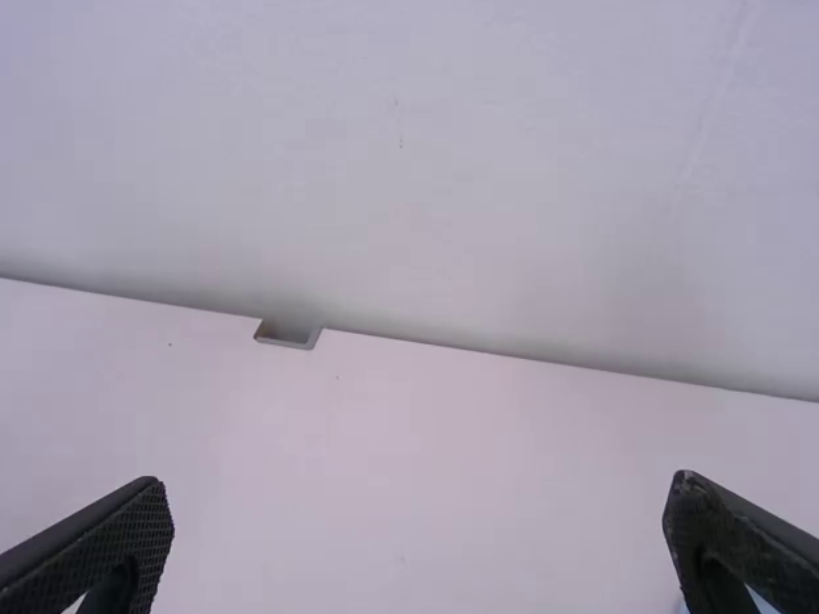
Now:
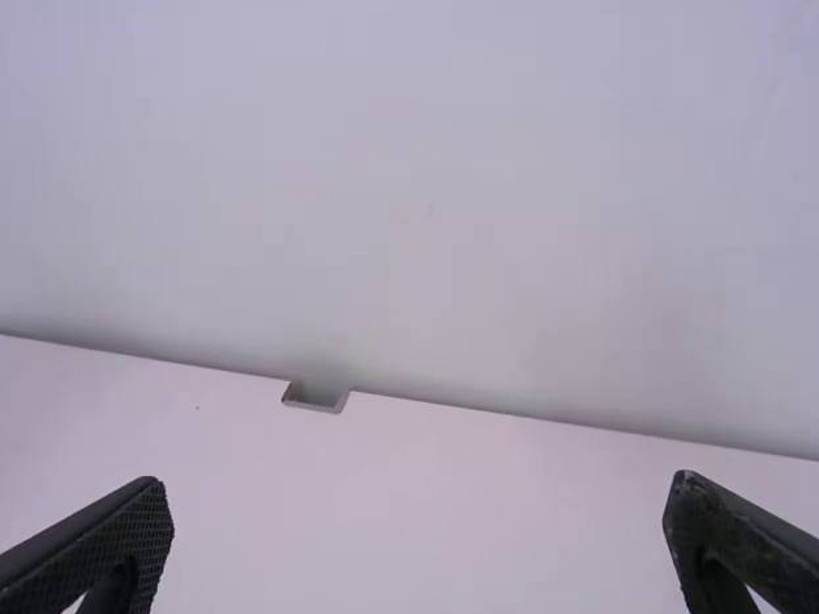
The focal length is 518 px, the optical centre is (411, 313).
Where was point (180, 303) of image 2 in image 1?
[150, 239]
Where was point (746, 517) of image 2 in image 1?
on the gripper
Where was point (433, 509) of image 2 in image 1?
[401, 438]
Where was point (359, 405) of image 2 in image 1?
[334, 345]
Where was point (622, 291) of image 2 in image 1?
[588, 228]
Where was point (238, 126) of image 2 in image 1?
[203, 52]
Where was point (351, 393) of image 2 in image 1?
[323, 331]
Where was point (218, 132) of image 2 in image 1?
[183, 57]
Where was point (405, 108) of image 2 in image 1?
[375, 34]
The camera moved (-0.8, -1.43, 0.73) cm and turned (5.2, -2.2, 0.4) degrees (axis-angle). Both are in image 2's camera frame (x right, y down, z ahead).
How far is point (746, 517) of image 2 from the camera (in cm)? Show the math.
In image 1: it moves with the camera, so can't triangulate
Estimated depth ≈ 7.2 cm
